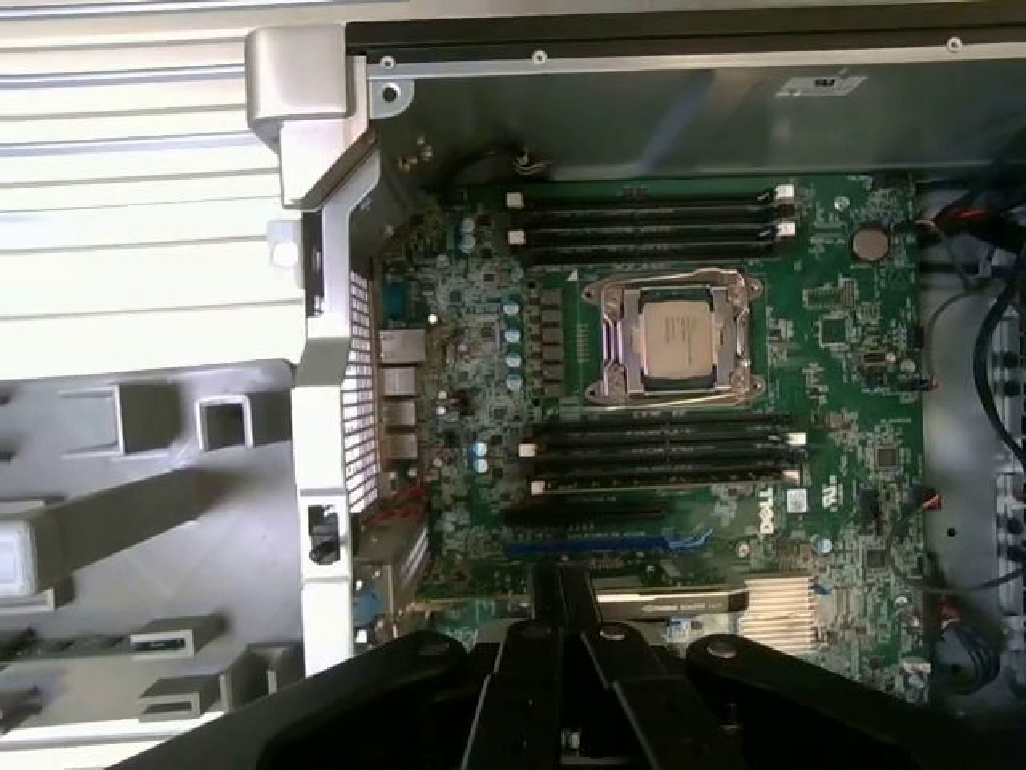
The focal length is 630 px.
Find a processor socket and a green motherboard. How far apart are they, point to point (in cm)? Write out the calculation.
Processor socket: at (675, 328), depth ≈ 35.0 cm
Green motherboard: at (775, 490), depth ≈ 35.9 cm
Difference in the image plane ≈ 10.9 cm
Depth difference = 35.9 − 35.0 = 0.9 cm
Distance = √(difference in the image plane² + depth difference²) = √(10.9² + 0.9²) = 10.9 cm
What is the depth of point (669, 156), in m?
0.327
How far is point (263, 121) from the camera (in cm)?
21.1
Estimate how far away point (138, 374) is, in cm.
37.3
